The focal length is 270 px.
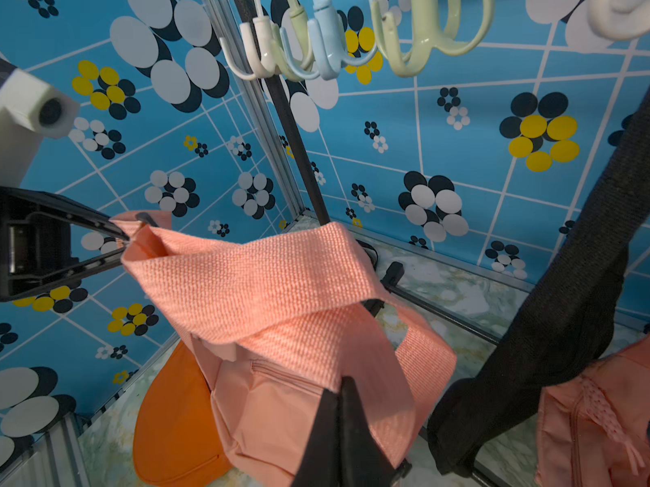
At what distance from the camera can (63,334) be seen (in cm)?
57.0

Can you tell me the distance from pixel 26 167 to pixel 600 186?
37.3 cm

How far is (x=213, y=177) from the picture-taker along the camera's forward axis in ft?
2.33

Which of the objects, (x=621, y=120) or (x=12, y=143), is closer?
(x=12, y=143)

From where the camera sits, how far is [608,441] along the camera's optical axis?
11.11 inches

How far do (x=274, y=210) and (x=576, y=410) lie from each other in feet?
2.58

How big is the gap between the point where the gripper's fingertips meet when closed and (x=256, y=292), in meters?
0.04

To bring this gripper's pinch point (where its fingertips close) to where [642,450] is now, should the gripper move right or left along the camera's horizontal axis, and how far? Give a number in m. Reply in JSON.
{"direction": "right", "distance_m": 0.322}

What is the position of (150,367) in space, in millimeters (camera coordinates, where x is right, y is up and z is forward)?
(-400, -266, 637)

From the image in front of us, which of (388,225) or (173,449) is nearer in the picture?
(173,449)

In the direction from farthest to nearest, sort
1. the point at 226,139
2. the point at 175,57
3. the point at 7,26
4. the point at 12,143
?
1. the point at 226,139
2. the point at 175,57
3. the point at 7,26
4. the point at 12,143

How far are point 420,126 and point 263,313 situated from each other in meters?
0.50

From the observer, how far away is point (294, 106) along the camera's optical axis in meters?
0.65

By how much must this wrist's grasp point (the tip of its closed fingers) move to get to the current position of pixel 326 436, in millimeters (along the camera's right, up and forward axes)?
(-2, 5, -29)

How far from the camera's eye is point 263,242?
0.364 ft

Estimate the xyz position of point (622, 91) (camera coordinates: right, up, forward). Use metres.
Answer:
(0.356, 0.170, 0.315)

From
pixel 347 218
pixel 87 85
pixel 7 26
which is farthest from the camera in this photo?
pixel 347 218

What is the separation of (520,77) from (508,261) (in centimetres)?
33.2

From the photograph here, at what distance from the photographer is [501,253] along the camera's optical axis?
0.55m

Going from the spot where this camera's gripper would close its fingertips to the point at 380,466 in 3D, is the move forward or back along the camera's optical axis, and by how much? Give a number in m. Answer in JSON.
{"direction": "back", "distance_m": 0.036}

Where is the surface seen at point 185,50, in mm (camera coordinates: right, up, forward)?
(-301, 390, 583)

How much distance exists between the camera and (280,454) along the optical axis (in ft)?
1.16

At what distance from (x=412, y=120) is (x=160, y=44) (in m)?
0.53

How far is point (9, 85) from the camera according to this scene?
173 millimetres

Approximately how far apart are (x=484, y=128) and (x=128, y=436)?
0.82 m

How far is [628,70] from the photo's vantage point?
301 millimetres

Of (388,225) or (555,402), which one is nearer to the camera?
(555,402)
